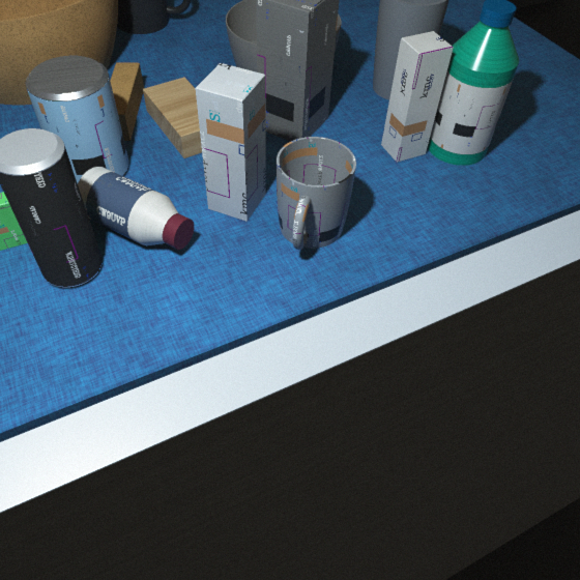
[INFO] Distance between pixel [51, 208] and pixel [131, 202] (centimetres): 8.6cm
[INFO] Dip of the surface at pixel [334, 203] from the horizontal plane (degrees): 89 deg
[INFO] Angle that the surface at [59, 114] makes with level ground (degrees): 90 deg
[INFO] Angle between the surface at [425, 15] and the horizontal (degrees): 88 deg
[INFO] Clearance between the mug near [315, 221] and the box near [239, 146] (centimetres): 2.4cm
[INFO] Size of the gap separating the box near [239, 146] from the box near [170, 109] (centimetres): 5.9cm
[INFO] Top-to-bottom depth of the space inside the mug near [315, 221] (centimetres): 7.3cm
